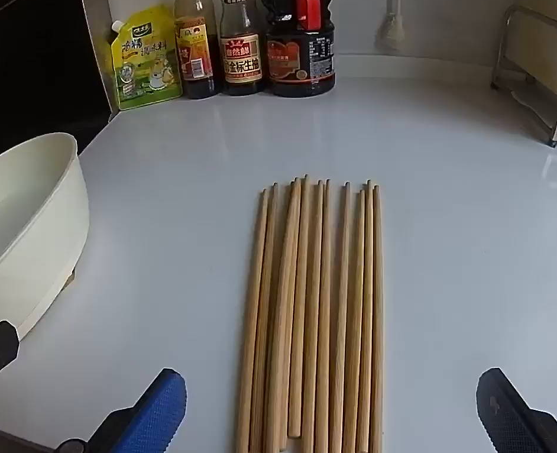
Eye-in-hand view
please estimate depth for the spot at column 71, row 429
Around 0.184 meters.
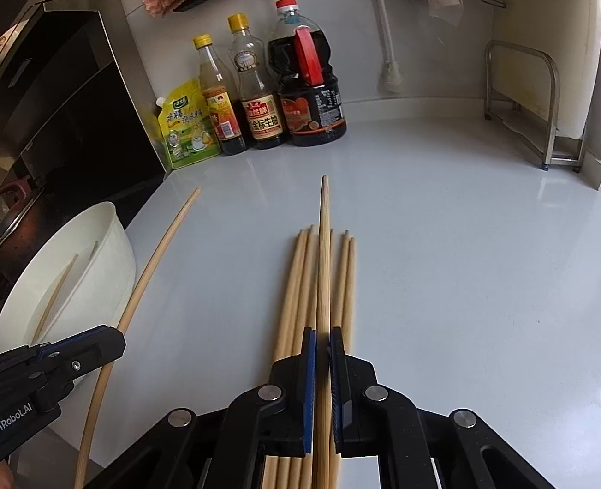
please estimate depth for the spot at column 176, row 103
Around 0.516 meters.
